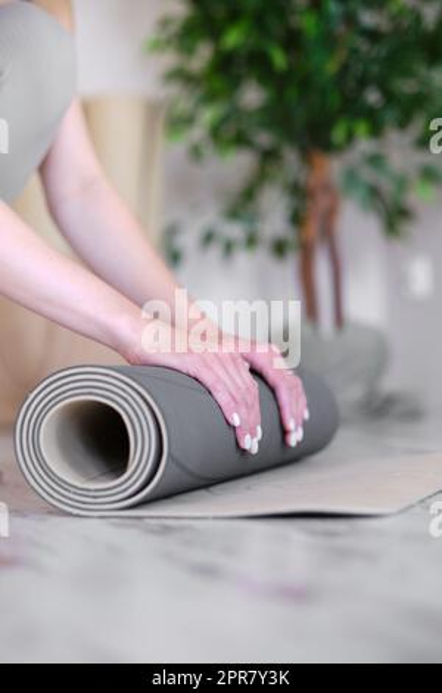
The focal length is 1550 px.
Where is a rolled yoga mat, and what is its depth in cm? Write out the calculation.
Pixel: (145, 437)
Edges: (15, 443), (336, 428)
Size in pixels = sqrt((336 - 15)**2 + (443 - 428)**2) = 321 px
True size ~ 30.0 cm
Distance from the camera = focal length * true size / size in pixels = 1550 * 30.0 / 321 = 144.9 cm
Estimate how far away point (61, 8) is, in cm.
178.8
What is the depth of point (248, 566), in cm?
127.0
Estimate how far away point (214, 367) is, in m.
1.472
